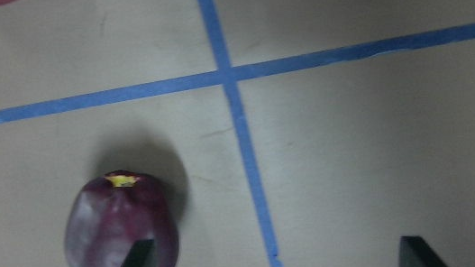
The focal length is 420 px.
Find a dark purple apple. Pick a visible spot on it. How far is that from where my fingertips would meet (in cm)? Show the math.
Where the fingertips would meet: at (275, 249), depth ≈ 16.0 cm
Dark purple apple: at (119, 209), depth ≈ 26.5 cm
Ahead = object depth - fingertip depth = 26.5 - 16.0 = 10.5 cm
Right of the fingertips ≈ -9.1 cm
Down from the fingertips ≈ 1.3 cm
Straight-line distance = √(ahead² + right² + down²) = √(10.5² + (-9.1)² + 1.3²) = 14.0 cm
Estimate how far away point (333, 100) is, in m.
0.280
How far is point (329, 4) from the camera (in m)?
0.257
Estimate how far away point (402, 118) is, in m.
0.282
